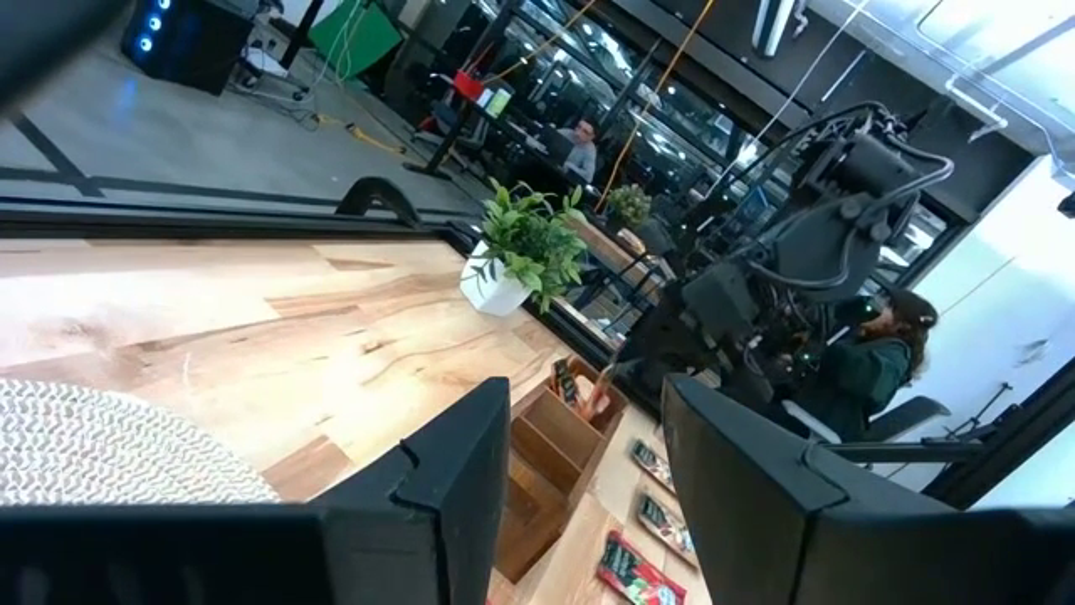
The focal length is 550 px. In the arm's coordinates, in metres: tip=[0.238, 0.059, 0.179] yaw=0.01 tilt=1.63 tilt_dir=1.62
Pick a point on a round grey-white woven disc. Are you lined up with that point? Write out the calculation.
Round grey-white woven disc: at (98, 447)
Spot straight below the gripper: below the image
Gap right in the image ≈ -0.118 m
Gap up in the image ≈ 0.108 m
Image right, in the arm's axes = (cos(yaw), sin(yaw)) = (cos(0.01), sin(0.01)) = (1.000, 0.010)
Image up, in the arm's axes = (-sin(yaw), cos(yaw)) = (-0.010, 1.000)
Move = gap right · image right + gap up · image up = -0.118 · (1.000, 0.010) + 0.108 · (-0.010, 1.000) = (-0.119, 0.107) m
Goal = tip + move = (0.238, 0.059) + (-0.119, 0.107) = (0.119, 0.166) m
Distance to move = √((-0.119)² + 0.107²) = 0.160 m
Lined up (within 0.02 m)? 0.160 ≥ 0.02, so no
